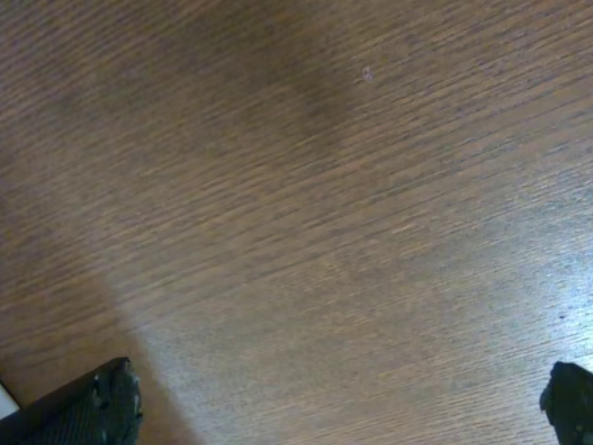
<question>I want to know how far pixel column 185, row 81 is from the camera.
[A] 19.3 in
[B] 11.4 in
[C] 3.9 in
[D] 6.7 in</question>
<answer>D</answer>
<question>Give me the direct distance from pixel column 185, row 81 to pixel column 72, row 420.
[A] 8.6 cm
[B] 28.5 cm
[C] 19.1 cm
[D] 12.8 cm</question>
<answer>D</answer>
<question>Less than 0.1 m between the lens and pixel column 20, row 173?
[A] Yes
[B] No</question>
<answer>B</answer>
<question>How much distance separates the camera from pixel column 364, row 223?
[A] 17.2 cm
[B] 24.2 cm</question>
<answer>A</answer>
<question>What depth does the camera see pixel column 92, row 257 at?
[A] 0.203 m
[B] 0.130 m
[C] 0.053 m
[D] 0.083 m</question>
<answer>A</answer>
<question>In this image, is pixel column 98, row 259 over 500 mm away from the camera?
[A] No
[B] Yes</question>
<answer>A</answer>
